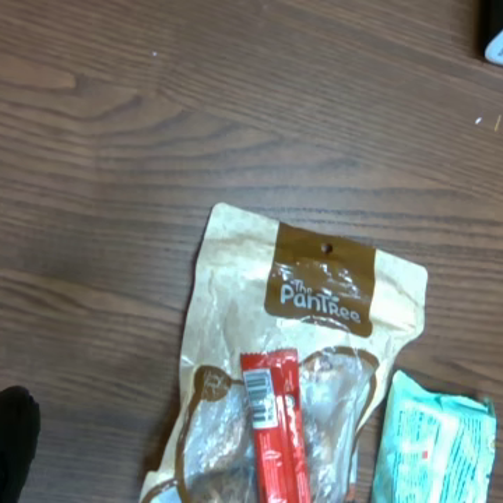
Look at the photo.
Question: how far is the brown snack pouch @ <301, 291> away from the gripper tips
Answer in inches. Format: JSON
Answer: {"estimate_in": 7.0}

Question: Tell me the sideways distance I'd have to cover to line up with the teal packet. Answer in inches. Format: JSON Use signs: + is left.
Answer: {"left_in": -4.2}

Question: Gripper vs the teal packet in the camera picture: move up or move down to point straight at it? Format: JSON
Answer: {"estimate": "down"}

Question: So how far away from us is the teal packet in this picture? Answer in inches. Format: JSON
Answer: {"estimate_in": 11.3}

